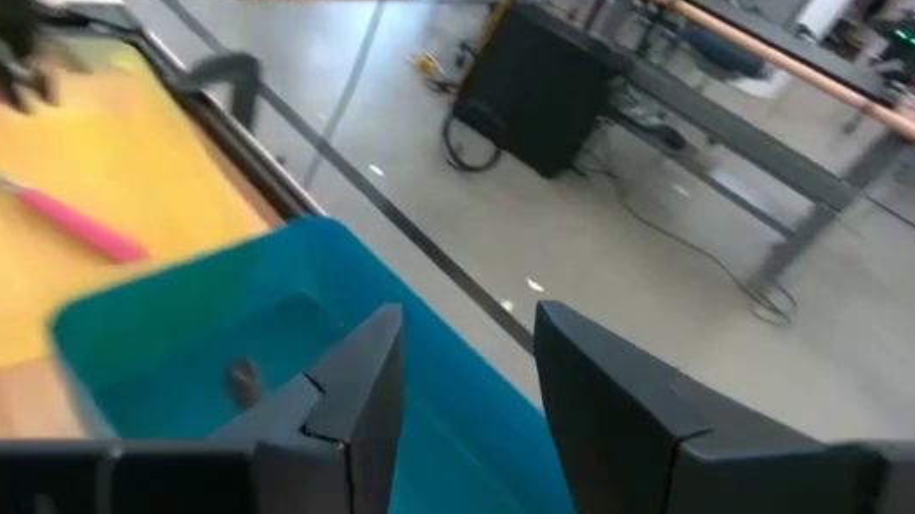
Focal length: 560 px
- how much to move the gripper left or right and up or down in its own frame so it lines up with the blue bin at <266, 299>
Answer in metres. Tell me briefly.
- Move 0.12 metres left and 0.13 metres down.
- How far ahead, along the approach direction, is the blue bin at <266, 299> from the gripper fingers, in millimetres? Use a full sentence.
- The gripper's remaining advance to be level with the blue bin at <266, 299> is 251 millimetres.
